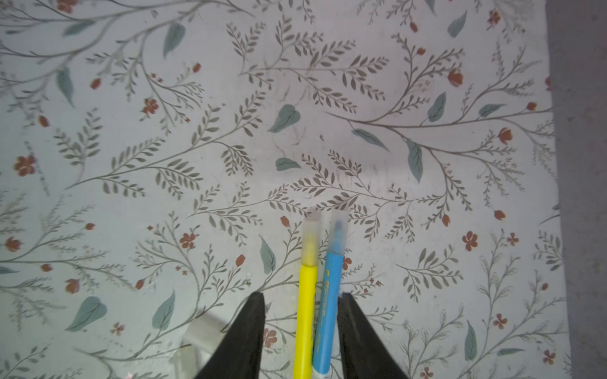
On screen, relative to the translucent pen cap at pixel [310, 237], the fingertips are lower.
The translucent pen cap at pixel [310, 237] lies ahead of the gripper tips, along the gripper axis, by 9 cm.
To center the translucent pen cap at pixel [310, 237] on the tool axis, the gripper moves 1 cm right and 3 cm down.
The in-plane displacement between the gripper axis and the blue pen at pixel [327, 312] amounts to 2 cm right and 9 cm down.
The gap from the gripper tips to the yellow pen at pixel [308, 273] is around 9 cm.
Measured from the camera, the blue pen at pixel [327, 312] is 18 cm away.
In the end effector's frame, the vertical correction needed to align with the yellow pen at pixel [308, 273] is 6 cm down.
